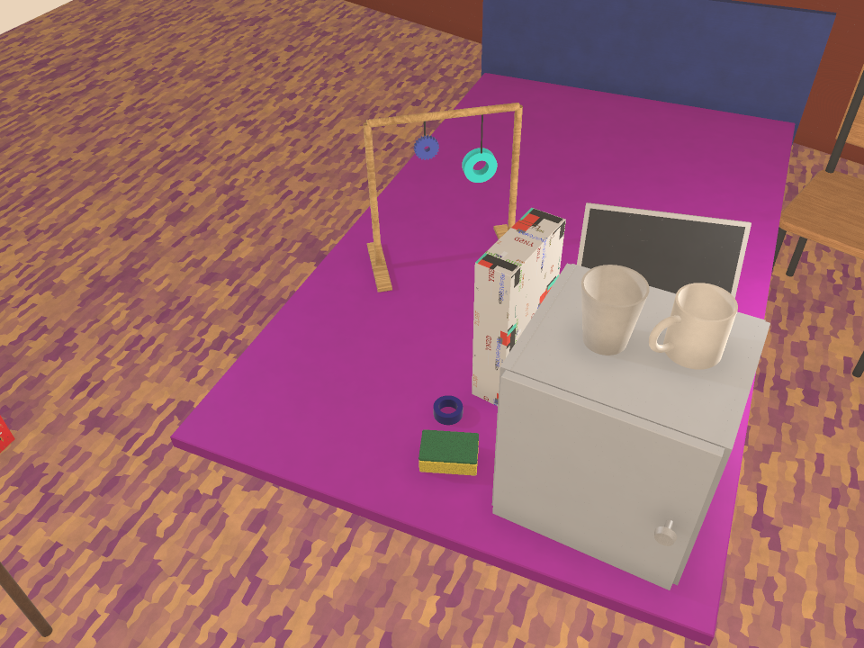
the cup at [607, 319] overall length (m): 0.11
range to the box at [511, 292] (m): 1.13
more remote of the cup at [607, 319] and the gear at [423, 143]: gear
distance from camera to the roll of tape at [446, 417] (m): 1.26
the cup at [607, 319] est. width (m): 0.07
